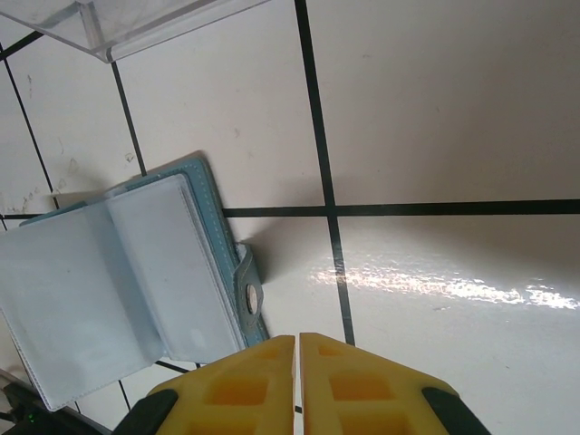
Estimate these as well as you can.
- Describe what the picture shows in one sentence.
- A yellow two-finger gripper is over a white tiled surface with dark grout lines, next to an open blue holder with clear plastic sleeves and part of a clear plastic item at the top left.
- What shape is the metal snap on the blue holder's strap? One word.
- Round
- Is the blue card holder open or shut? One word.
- Open
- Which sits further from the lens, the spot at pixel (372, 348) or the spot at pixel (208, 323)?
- That would be the spot at pixel (208, 323).
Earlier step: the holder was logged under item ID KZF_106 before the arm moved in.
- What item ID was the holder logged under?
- KZF_106
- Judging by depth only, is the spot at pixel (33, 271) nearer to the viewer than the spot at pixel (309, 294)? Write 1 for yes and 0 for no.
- 0
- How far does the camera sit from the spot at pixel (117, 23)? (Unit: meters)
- Roughly 0.152 m from the viewpoint.
